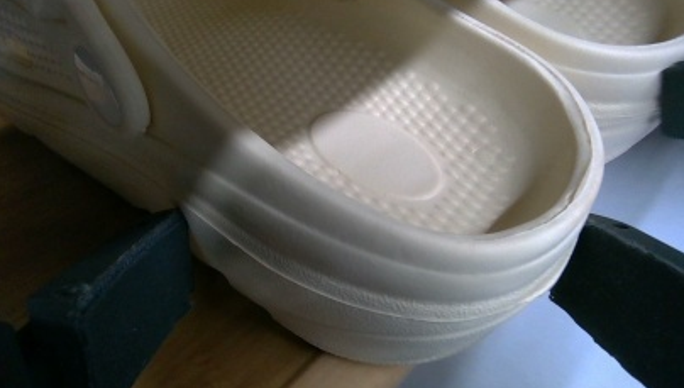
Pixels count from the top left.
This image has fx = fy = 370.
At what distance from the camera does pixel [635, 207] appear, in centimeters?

Approximately 15.0 centimeters.

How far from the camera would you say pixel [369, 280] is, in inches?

Close to 2.7 inches.

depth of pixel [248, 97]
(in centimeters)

Looks like 10.0 centimeters.

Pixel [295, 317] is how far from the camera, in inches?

About 3.1 inches from the camera.

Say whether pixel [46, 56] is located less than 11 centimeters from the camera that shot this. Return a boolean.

True

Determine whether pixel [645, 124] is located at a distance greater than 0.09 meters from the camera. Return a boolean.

True

